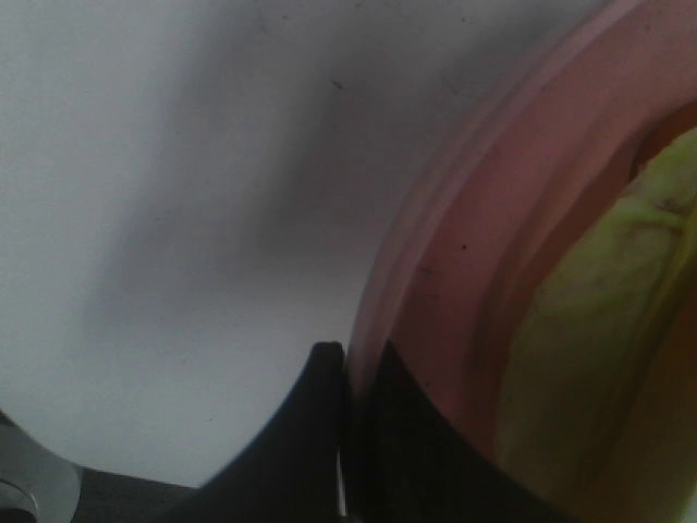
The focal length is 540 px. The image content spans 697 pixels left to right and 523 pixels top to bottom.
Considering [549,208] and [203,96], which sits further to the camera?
[203,96]

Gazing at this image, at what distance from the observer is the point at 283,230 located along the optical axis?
0.194m

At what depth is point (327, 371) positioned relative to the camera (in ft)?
0.328

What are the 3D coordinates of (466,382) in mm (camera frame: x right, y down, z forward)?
(28, 34, 132)

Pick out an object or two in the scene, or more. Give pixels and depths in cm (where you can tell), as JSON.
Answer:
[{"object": "round pink plate", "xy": [457, 251], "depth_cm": 12.1}, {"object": "sandwich", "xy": [610, 328]}]

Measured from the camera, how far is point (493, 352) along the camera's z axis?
0.132 metres

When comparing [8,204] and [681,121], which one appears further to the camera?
[8,204]

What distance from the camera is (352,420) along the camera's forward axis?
102mm

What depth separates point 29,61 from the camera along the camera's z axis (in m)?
0.154

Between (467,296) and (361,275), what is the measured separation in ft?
0.287

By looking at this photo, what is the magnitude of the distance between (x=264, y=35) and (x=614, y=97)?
4.13 inches

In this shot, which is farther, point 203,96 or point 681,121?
point 203,96

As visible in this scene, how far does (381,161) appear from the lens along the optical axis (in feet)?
0.649

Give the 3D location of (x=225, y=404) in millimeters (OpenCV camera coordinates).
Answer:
(-47, 62, 208)

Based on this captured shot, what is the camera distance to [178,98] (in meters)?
0.170

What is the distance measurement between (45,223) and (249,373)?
8.8 cm

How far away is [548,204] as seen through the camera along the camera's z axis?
4.88 inches

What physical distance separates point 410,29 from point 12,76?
122 mm
